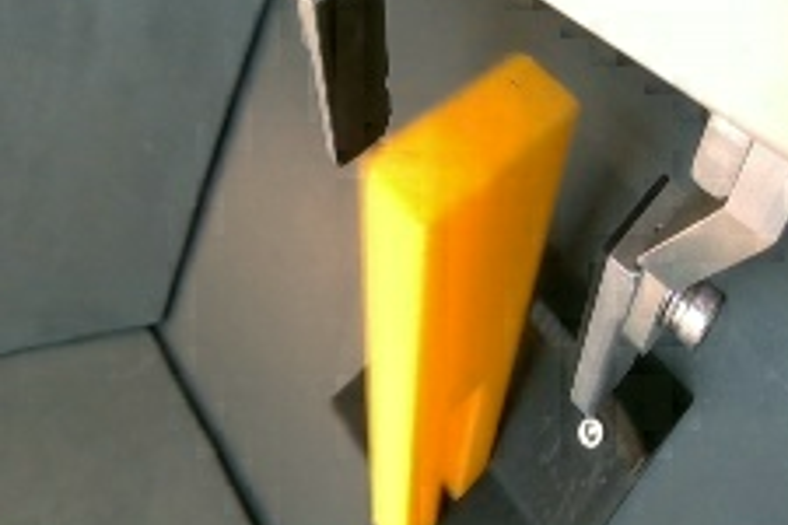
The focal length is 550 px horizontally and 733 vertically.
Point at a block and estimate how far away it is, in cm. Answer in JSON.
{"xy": [457, 204], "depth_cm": 11.4}
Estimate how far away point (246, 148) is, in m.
0.341
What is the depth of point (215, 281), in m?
0.368
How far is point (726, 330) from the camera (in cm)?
20.0
